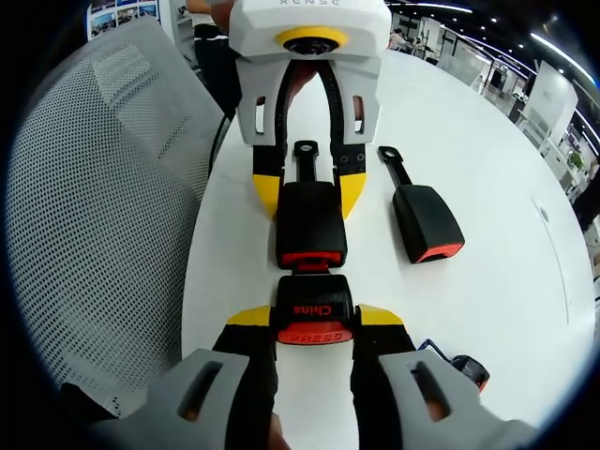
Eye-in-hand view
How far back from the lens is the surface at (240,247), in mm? 160 mm or so.
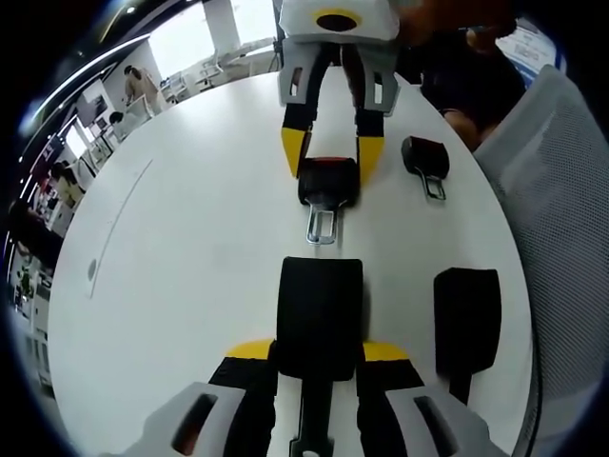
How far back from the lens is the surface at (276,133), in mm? 242 mm or so.
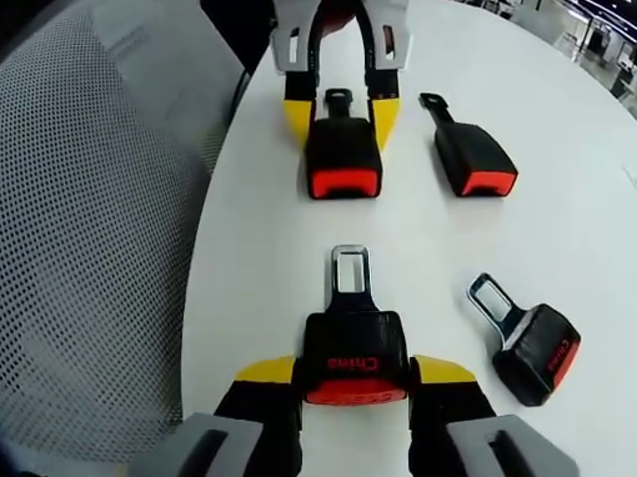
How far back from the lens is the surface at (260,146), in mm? 226 mm or so.
